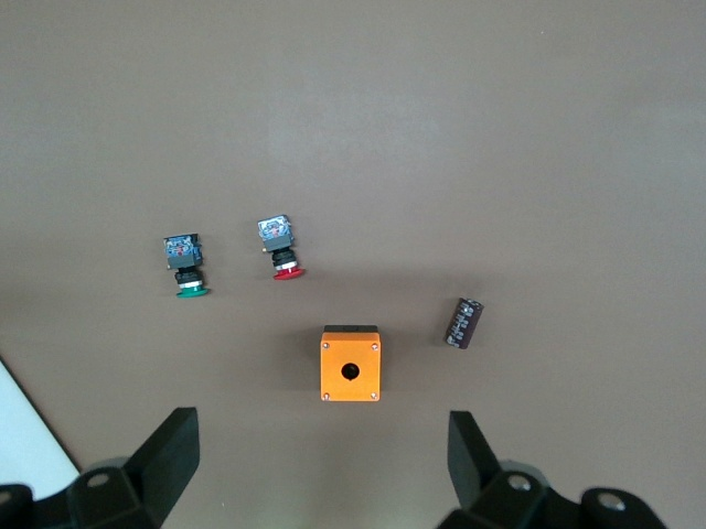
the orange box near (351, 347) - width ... 7.0 cm.
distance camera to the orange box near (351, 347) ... 51.0 cm.
